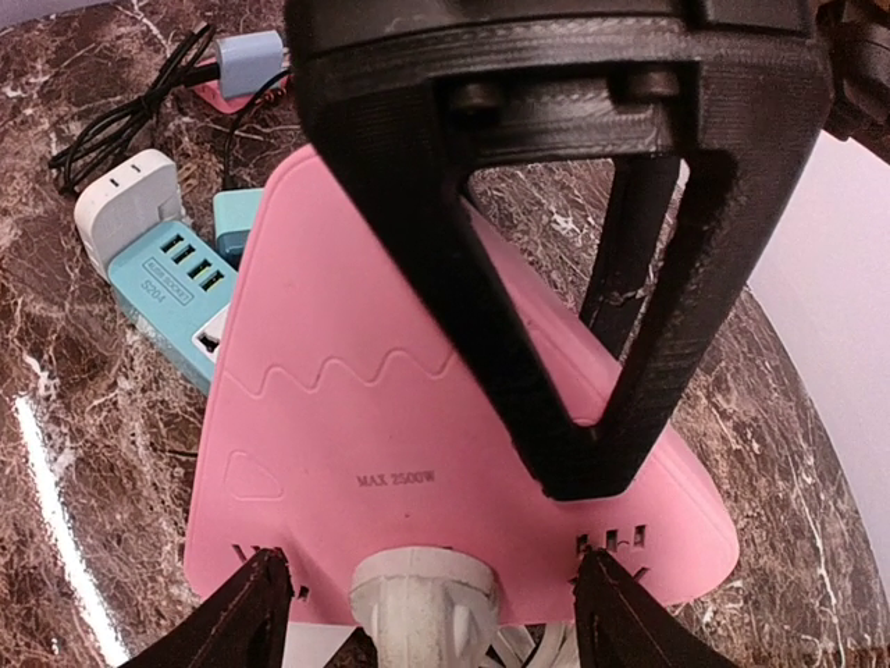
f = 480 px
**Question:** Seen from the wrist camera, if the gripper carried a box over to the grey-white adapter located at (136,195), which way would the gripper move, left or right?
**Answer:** left

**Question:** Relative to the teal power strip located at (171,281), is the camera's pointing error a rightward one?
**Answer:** yes

